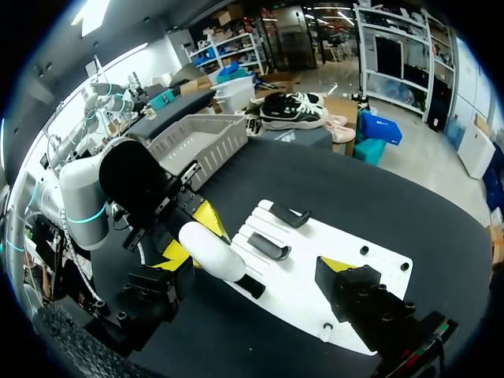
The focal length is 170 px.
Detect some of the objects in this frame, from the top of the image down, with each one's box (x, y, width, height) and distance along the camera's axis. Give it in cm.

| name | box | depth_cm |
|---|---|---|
| cardboard box | [180, 76, 33, 21] | 171.7 |
| black sneaker | [261, 94, 67, 36] | 62.4 |
| cardboard box | [324, 97, 34, 60] | 90.4 |
| blue plastic bin | [361, 113, 41, 33] | 88.4 |
| gray plastic crate | [148, 114, 99, 77] | 53.7 |
| pink shoe | [324, 115, 32, 29] | 68.9 |
| white board | [228, 200, 185, 155] | 19.8 |
| black handle | [269, 203, 42, 25] | 25.4 |
| black handle | [248, 232, 43, 29] | 23.6 |

